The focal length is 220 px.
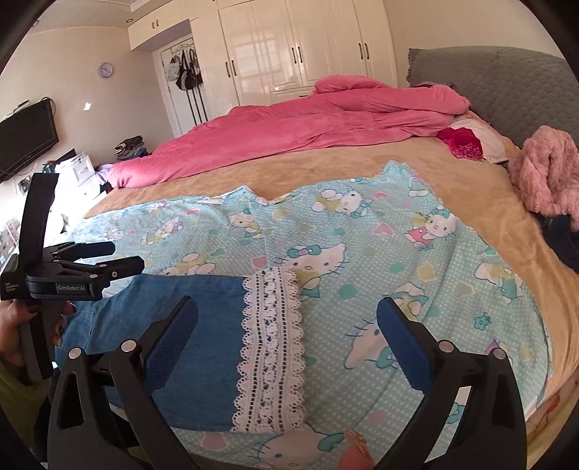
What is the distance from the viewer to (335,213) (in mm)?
404

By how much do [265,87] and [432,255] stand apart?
2692 mm

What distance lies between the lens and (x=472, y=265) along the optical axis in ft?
0.734

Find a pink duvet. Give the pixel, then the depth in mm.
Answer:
(307, 126), 773 mm

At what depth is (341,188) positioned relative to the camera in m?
0.464

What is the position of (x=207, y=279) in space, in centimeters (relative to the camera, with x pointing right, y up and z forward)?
(-11.9, -6.1, 31.2)

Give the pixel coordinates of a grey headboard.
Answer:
[506,83]

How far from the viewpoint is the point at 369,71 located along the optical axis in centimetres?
195.8

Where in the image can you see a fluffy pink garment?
(546, 177)

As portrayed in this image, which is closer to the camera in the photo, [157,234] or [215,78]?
[157,234]

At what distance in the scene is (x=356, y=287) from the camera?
0.867 feet

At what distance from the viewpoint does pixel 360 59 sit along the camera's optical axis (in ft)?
6.143

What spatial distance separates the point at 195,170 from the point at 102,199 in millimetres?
672

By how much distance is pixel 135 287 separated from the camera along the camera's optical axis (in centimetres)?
31.4

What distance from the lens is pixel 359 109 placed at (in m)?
0.863

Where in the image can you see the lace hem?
(271, 347)

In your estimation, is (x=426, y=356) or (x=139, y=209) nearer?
(x=426, y=356)

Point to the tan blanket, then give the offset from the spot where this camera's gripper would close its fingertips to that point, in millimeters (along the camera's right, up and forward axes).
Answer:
(325, 162), offset (117, 267, 519)

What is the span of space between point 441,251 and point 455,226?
7.1 centimetres

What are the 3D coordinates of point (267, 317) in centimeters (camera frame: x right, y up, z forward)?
(-2.2, -9.1, 24.1)

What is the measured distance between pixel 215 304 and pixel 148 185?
0.834 meters

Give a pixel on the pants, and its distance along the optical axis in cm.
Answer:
(202,343), 23.0 cm

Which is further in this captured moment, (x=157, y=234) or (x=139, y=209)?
(x=139, y=209)
